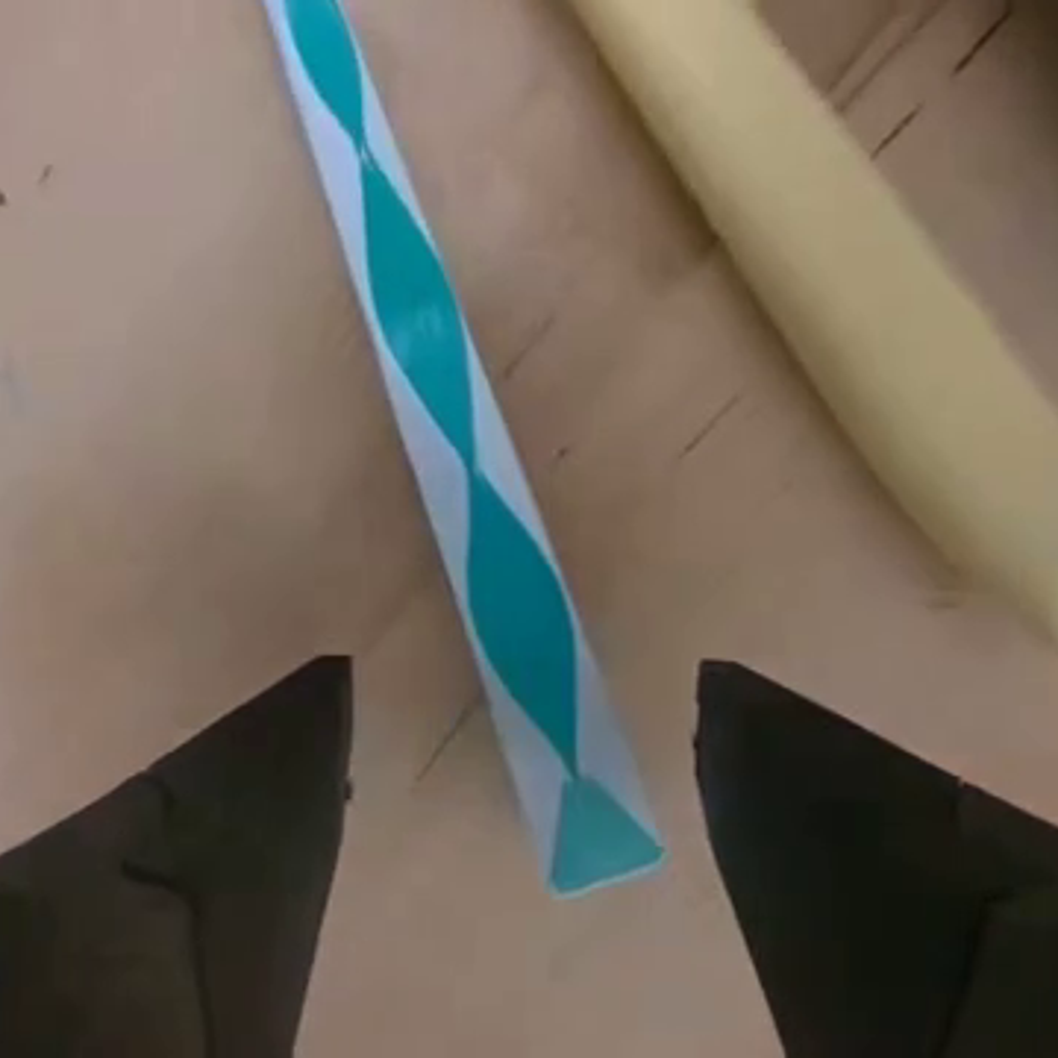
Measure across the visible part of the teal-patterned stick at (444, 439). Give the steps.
Actual size ≈ 1.1 cm
Edge pixels: (409, 452), (501, 420)
Size in the image = √((501 − 409)² + (452 − 420)²) = 97 px
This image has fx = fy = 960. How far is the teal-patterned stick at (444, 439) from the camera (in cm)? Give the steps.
Depth = focal length × actual size ÷ size in the image = 960 × 1.1 ÷ 97 = 10.9 cm
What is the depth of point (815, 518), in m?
0.12
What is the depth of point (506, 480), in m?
0.10
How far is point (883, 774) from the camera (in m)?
0.08
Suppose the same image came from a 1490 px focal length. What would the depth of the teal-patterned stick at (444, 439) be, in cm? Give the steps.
Depth = focal length × actual size ÷ size in the image = 1490 × 1.1 ÷ 97 = 16.9 cm
